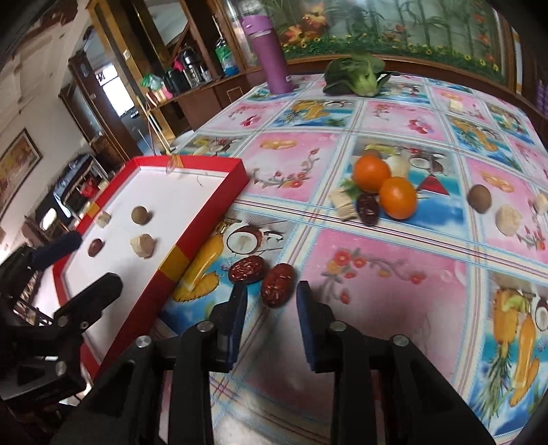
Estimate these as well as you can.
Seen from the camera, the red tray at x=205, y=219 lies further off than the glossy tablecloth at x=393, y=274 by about 0.06 metres.
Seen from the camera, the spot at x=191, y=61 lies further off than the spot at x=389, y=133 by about 1.00 metres.
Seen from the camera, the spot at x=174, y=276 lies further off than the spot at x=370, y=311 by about 0.05 metres.
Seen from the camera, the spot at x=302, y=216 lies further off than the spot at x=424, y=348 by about 0.09 metres.
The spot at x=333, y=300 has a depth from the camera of 0.13 metres.
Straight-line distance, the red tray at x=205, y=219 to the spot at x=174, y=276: 0.06 metres.
